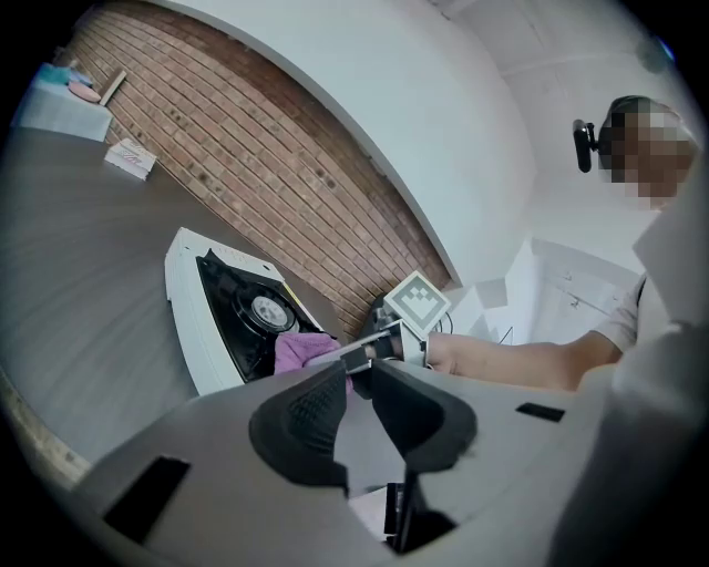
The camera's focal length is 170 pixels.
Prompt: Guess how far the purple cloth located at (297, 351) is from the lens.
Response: Depth: 7.2 inches.

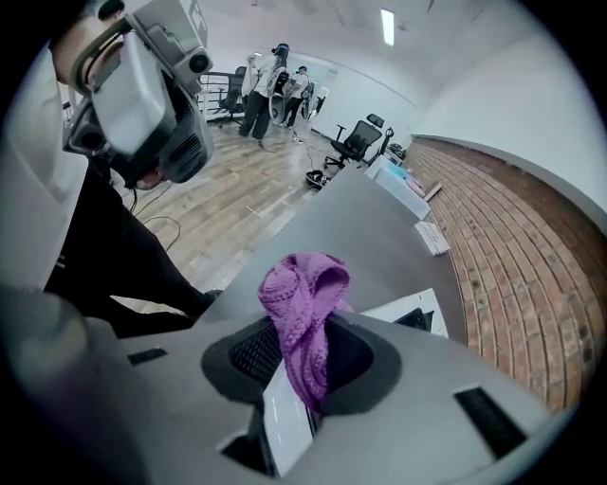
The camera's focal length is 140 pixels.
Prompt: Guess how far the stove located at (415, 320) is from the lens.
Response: Depth: 6.5 inches.

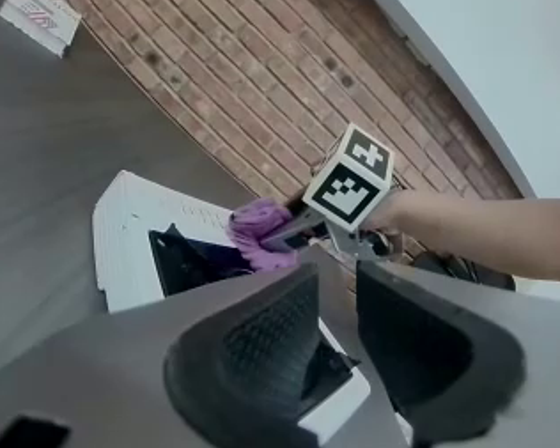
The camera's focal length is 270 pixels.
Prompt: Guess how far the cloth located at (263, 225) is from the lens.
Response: Depth: 14.2 inches.

